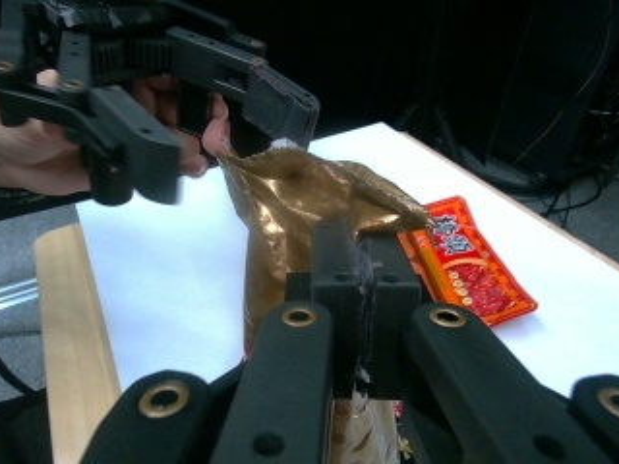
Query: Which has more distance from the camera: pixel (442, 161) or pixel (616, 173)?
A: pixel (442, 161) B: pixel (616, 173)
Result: B: pixel (616, 173)
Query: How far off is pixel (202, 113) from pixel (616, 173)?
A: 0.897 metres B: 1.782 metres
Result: B: 1.782 metres
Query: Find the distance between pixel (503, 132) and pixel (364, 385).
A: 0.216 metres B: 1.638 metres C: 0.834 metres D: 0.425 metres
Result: B: 1.638 metres
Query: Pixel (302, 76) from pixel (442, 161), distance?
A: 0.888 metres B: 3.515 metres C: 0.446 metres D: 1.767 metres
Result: A: 0.888 metres
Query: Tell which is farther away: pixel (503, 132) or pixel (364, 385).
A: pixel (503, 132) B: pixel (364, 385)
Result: A: pixel (503, 132)
